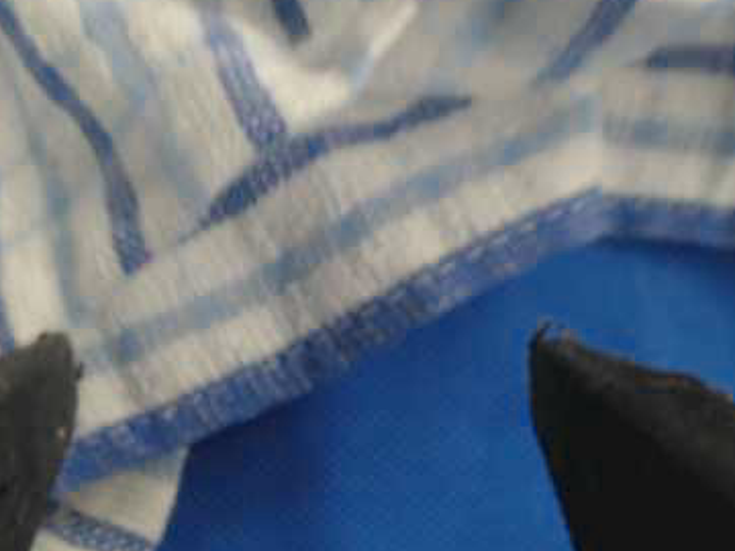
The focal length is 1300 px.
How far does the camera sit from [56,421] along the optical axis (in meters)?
0.155

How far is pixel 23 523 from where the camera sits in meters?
0.144

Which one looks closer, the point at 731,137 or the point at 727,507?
the point at 727,507

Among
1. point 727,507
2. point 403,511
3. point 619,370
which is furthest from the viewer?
point 403,511

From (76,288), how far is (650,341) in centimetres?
9.3

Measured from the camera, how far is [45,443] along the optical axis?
0.496 ft

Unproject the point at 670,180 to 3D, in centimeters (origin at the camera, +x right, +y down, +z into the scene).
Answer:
(5.0, -1.6, 22.0)

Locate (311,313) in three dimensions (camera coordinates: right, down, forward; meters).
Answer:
(-0.009, 0.006, 0.198)

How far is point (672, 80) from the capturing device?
222 millimetres

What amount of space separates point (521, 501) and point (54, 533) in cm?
7.3

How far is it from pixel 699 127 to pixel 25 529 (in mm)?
133

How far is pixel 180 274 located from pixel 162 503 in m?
0.035

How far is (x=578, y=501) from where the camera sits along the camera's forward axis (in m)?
0.147

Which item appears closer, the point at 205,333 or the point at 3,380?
the point at 3,380

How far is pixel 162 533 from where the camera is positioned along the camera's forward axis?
0.201 metres

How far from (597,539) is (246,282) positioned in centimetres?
7.7

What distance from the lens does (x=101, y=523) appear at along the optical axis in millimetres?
196

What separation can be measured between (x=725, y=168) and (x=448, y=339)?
0.181 feet

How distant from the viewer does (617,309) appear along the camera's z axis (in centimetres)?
21.6

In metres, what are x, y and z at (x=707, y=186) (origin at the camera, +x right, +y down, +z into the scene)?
(0.056, -0.015, 0.220)

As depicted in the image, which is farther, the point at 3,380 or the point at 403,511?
the point at 403,511

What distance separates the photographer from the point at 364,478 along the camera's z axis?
0.205 meters

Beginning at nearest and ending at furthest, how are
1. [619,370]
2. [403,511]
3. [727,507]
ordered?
1. [727,507]
2. [619,370]
3. [403,511]
